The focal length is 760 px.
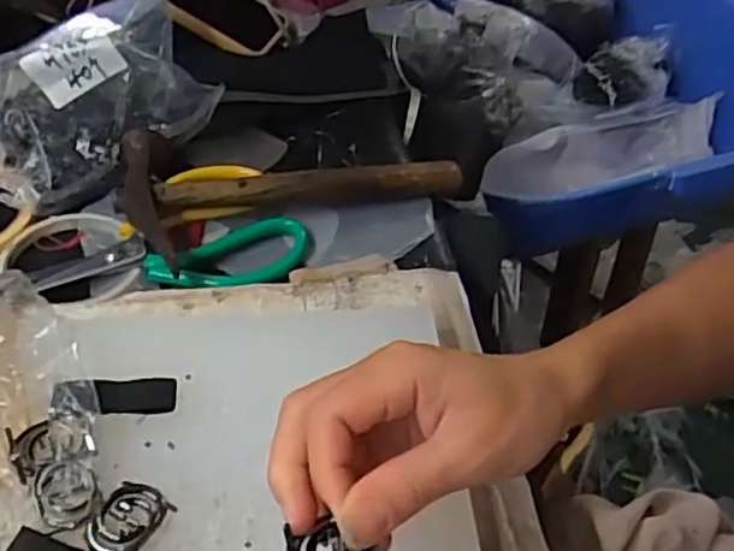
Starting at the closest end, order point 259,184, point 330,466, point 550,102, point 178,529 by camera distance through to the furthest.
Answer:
point 330,466
point 178,529
point 259,184
point 550,102

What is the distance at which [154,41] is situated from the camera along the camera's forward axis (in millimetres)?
535

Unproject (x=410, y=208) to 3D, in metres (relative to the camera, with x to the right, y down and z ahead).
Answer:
(0.031, -0.047, 0.536)

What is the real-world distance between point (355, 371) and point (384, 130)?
0.362 m

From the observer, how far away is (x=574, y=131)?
35.83 inches

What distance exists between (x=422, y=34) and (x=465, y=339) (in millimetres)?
618

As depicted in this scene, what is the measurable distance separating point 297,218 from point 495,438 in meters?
0.279

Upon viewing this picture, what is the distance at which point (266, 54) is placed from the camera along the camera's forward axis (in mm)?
620

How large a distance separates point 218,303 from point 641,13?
858mm

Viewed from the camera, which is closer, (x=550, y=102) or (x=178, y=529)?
(x=178, y=529)

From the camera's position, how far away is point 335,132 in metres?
0.598

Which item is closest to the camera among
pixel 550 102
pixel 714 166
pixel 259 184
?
pixel 259 184

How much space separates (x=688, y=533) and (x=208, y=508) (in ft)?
0.981

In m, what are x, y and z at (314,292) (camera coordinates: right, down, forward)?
(-0.031, 0.010, 0.447)

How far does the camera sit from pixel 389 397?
0.899ft

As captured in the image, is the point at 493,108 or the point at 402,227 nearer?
the point at 402,227

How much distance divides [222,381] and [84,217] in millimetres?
196

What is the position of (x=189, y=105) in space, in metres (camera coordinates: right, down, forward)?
(-0.127, -0.122, 0.544)

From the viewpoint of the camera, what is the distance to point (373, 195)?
0.532 meters

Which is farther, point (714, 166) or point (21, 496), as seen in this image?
point (714, 166)

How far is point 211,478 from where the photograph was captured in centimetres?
34.1

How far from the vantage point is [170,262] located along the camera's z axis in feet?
1.558

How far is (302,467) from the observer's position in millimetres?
278
